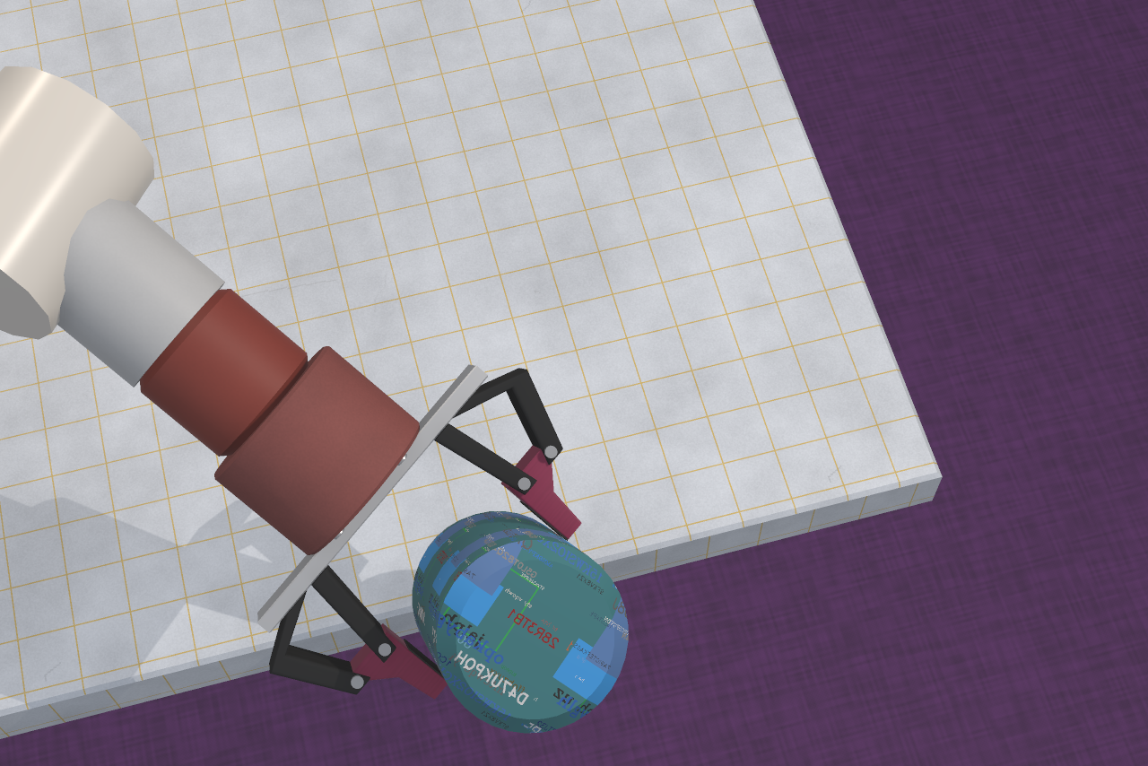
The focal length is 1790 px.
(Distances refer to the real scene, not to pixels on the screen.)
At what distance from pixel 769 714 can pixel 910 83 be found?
0.64 meters

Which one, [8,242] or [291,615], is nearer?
[8,242]

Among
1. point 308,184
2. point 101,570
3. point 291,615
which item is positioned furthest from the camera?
point 308,184

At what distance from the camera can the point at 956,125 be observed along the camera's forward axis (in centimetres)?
170.0

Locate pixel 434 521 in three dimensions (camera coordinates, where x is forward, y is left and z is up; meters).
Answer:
(0.773, 0.060, -0.060)

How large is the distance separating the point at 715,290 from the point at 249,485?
28.0cm

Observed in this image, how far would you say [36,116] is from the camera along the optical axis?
0.60 metres

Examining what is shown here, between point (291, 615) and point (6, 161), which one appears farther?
point (291, 615)

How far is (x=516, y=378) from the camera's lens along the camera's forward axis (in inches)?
25.42

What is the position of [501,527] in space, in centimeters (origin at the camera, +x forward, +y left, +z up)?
(64.6, 2.6, -5.2)

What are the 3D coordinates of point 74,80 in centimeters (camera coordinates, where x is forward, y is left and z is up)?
(88.1, 24.5, 14.9)

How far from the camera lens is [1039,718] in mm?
1437

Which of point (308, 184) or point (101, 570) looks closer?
point (101, 570)

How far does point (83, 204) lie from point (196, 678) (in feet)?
0.79

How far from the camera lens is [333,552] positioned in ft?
2.09

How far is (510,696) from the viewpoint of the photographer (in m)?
0.60

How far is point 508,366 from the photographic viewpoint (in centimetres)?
80.7

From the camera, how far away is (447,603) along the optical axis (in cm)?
60.2

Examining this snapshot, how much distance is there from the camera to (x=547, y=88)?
0.88m

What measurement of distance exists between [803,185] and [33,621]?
15.71 inches

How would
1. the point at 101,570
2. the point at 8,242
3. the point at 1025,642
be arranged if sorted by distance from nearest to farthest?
the point at 8,242 < the point at 101,570 < the point at 1025,642

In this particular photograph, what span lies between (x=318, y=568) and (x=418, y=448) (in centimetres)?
5.5
